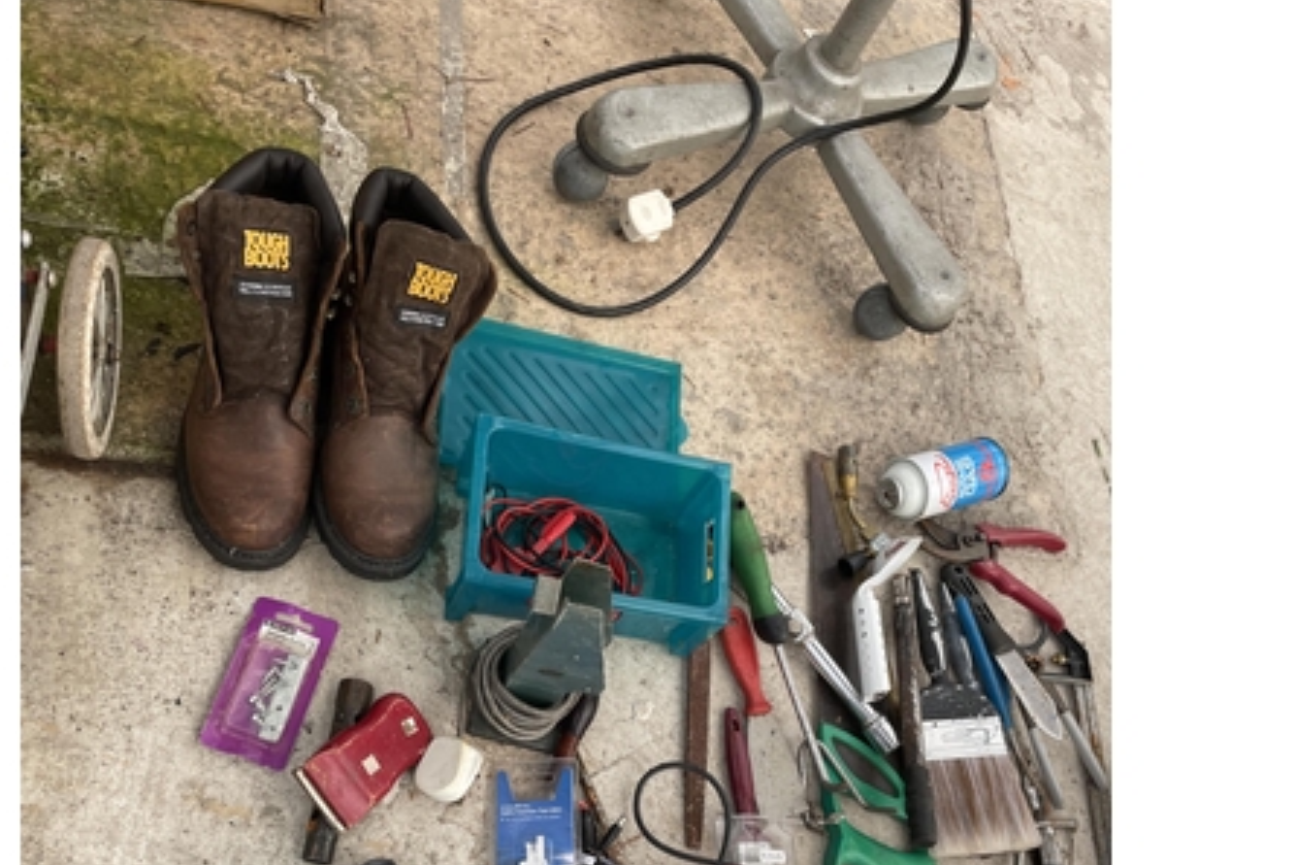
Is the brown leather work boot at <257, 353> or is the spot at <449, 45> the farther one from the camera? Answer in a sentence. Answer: Measured from the camera, the farther of the brown leather work boot at <257, 353> and the spot at <449, 45> is the spot at <449, 45>.
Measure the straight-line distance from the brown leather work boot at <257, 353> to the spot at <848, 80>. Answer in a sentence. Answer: Taking depth into account, the brown leather work boot at <257, 353> and the spot at <848, 80> are 0.57 meters apart.
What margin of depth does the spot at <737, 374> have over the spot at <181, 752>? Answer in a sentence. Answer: Depth-wise, the spot at <737, 374> exceeds the spot at <181, 752> by 0.23 meters.
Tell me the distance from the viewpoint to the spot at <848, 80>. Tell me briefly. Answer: The spot at <848, 80> sits 1.40 meters from the camera.
